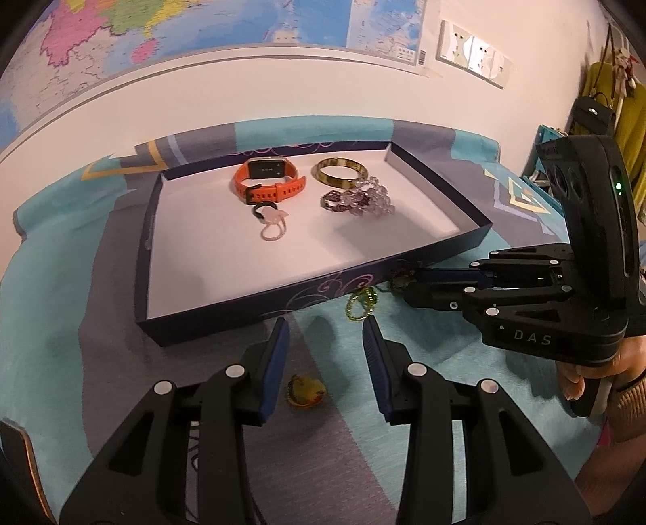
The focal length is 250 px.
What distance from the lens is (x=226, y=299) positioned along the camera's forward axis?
0.508 ft

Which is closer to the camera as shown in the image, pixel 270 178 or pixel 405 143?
pixel 270 178

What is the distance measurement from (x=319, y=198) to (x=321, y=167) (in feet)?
0.221

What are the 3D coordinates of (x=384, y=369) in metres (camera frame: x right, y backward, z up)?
(0.021, -0.080, -0.039)

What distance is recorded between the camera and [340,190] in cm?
25.5

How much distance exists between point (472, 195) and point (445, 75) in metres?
0.259

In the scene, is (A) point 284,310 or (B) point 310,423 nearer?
(B) point 310,423

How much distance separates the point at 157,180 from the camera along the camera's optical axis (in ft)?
0.660

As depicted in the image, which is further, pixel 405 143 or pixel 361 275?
pixel 405 143

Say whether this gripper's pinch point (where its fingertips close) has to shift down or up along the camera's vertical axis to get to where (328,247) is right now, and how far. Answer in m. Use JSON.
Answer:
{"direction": "up", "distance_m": 0.045}

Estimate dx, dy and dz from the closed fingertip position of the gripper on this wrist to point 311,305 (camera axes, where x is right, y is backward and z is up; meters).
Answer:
(-0.008, -0.031, 0.005)

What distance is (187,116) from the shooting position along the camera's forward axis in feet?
0.823

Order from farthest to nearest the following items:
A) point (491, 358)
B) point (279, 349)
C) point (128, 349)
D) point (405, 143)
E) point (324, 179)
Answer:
1. point (405, 143)
2. point (324, 179)
3. point (491, 358)
4. point (128, 349)
5. point (279, 349)

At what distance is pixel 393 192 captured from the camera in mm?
267

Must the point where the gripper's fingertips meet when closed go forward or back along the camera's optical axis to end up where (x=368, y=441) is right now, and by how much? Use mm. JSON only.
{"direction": "back", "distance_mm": 25}

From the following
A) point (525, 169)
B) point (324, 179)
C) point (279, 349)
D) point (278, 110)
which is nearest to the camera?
point (279, 349)

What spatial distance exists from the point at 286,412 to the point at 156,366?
8.4cm

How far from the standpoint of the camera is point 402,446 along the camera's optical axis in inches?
4.07

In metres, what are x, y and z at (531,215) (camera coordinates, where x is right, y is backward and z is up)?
(0.339, -0.296, 0.074)

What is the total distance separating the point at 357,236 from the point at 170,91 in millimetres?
298

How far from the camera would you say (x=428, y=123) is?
39.7 cm

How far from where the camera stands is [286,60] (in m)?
0.249

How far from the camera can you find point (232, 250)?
18.4 centimetres

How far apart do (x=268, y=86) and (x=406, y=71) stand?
23.0 centimetres

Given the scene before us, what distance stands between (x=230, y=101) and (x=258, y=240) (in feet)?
0.719

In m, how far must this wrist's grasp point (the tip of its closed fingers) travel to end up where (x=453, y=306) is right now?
0.078

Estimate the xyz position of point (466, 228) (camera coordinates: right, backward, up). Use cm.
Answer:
(15.1, -23.1, 3.4)
